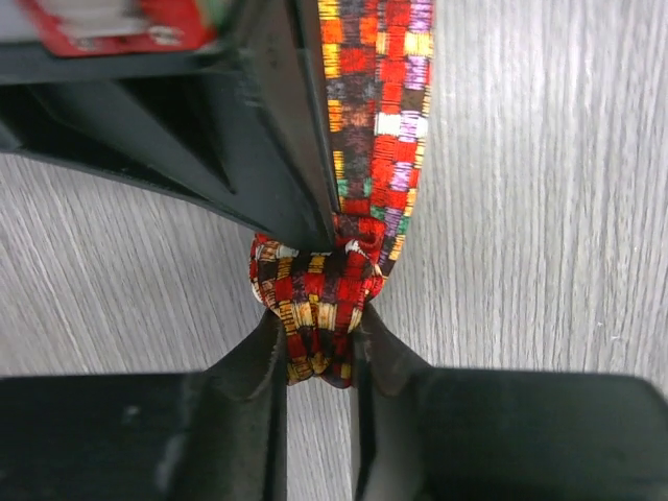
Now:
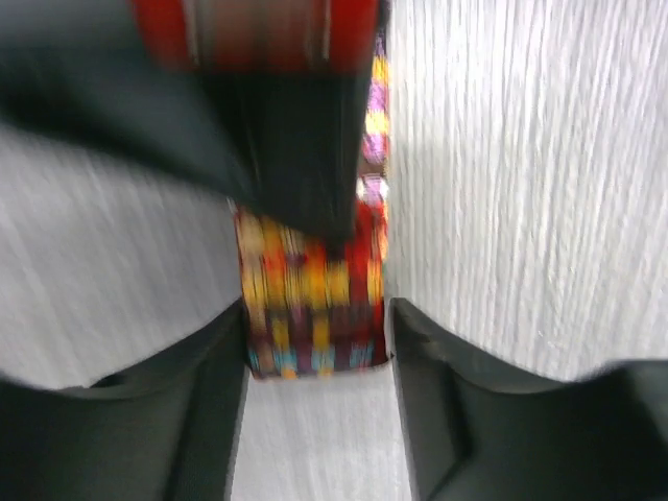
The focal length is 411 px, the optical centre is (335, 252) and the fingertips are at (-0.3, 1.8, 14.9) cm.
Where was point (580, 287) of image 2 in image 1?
[647, 271]
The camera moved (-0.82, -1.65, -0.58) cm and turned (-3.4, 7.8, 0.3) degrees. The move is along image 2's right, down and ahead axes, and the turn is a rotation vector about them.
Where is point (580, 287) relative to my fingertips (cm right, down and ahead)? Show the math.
In image 1: (647, 271)
Lens distortion: small
With the camera's turn undone = (647, 271) rotated by (3.4, -7.8, -0.3) degrees = (566, 245)
Parallax in y = 245 - 287 = -42 px
Pixels from centre = 245 - 252 = -7 px
Depth = (focal length * move down - pixels from centre * move ahead) / parallax = (411 * (-1.65) - (-7) * (-0.58)) / (-42) = (-678.15 - 4.06) / (-42) = -682.21 / (-42) = 16.2 cm
Right of the camera = (x - centre x) * depth / focal length = (580 - 335) * 16.2 / 411 = 9.7 cm
Down from the camera = (y - centre y) * depth / focal length = (287 - 252) * 16.2 / 411 = 1.4 cm
From the fingertips = (right, down, depth) - fingertips = (9.7, 1.4, 16.2) - (-0.3, 1.8, 14.9) = (10.0, -0.4, 1.3) cm
Would the fingertips close on that exact spot? no
